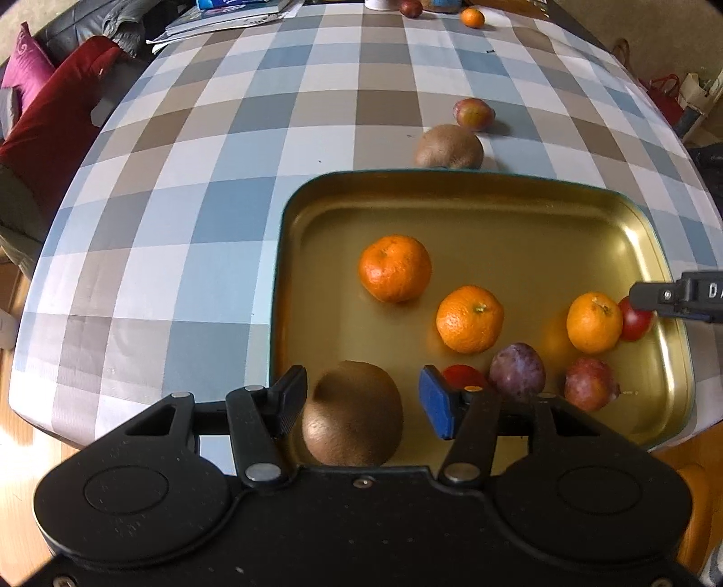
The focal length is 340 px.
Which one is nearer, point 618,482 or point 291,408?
point 618,482

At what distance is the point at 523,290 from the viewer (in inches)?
8.97

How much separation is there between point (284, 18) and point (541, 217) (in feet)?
1.71

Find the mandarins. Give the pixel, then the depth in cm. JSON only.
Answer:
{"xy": [470, 319], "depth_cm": 18.9}

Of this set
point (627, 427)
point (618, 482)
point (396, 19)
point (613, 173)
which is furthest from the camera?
point (396, 19)

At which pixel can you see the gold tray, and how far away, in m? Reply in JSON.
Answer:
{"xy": [497, 212], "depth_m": 0.250}

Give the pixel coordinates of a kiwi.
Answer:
(353,420)

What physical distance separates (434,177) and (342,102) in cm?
15.7

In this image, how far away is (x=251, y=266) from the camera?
23.8 cm

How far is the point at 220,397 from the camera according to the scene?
0.20m

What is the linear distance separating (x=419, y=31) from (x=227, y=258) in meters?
0.43

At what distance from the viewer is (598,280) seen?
23.1 cm

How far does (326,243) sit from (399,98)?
0.20 m

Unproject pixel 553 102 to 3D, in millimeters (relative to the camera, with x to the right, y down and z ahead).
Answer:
(238, -241, 324)

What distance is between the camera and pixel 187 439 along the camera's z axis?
0.232 ft

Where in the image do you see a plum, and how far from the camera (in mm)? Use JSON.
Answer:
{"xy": [473, 113], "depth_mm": 266}

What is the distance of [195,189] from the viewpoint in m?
0.27

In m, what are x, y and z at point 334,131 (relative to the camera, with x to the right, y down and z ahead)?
(-0.028, -0.154, 0.291)

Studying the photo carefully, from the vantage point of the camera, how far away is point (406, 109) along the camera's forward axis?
0.30 metres

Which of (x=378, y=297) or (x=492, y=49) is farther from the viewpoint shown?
(x=492, y=49)

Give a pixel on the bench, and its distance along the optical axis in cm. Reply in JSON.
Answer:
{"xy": [226, 136], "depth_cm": 29.4}

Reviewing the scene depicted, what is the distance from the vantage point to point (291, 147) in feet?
0.93
